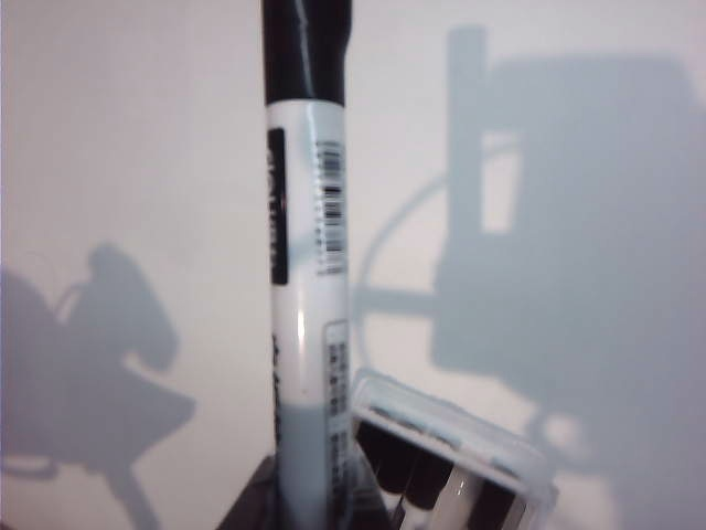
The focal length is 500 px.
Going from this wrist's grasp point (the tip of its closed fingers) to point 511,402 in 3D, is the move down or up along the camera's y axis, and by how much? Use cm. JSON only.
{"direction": "down", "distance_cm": 2.7}

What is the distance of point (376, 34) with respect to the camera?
0.239 m

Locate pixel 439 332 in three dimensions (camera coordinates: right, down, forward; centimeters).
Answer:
(3.9, 3.4, 24.2)

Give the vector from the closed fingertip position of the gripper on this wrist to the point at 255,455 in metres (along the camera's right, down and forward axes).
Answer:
(-0.049, 0.070, 0.187)

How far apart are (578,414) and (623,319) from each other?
4.7 centimetres

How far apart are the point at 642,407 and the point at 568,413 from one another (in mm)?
30

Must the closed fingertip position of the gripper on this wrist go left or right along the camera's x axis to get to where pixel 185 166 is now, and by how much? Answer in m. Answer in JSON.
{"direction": "left", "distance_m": 0.088}

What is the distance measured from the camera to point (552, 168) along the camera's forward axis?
220 millimetres

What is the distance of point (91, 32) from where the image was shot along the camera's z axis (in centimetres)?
29.4

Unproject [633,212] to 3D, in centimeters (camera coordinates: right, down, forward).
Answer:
(11.5, -2.1, 21.1)

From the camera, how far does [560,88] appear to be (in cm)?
21.6

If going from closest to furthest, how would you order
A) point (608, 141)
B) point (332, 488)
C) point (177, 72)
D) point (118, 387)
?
point (332, 488) < point (608, 141) < point (177, 72) < point (118, 387)

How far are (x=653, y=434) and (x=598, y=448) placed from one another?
0.023m

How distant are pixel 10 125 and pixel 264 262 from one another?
7.87 inches

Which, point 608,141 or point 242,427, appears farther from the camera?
point 242,427

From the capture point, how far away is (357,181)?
249 millimetres

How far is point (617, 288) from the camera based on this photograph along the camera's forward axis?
21.6 cm

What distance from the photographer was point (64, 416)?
0.327 meters

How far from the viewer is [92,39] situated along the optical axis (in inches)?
11.59

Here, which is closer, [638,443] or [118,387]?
[638,443]

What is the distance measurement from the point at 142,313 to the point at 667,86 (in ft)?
0.949

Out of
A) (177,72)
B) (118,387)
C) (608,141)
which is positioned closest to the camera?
(608,141)

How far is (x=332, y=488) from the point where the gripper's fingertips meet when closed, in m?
0.011

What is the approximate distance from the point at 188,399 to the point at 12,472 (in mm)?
164

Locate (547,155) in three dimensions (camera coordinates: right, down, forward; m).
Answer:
(0.082, -0.047, 0.220)

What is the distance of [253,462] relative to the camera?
28.3 cm
